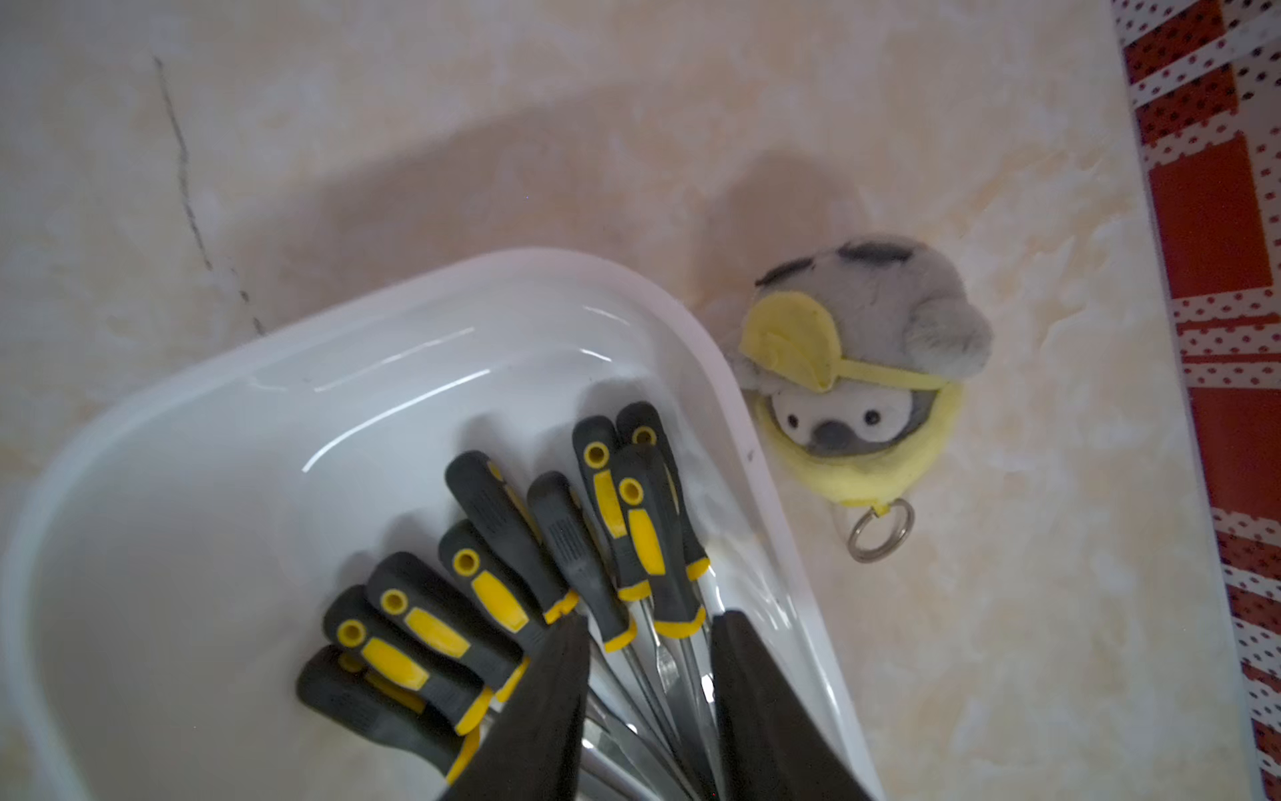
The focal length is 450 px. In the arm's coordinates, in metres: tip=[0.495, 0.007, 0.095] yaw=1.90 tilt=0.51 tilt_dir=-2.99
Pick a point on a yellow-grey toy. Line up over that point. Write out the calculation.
Yellow-grey toy: pixel (865, 340)
Going straight down, the gripper lands at: (628, 563)
Offset right in the image ≈ 0.063 m
Offset up in the image ≈ 0.067 m
Image right, in the arm's axes = (cos(yaw), sin(yaw)) = (cos(1.90), sin(1.90)) = (-0.323, 0.946)
Image up, in the arm's axes = (-sin(yaw), cos(yaw)) = (-0.946, -0.323)
Move = offset right × image right + offset up × image up = 0.063 × (-0.323, 0.946) + 0.067 × (-0.946, -0.323) = (-0.084, 0.038) m
Goal = tip + move = (0.495, 0.007) + (-0.084, 0.038) = (0.411, 0.045) m
Length of the move = √((-0.084)² + 0.038²) = 0.092 m
Lined up before moving (within 0.02 m)? 0.092 ≥ 0.02, so no
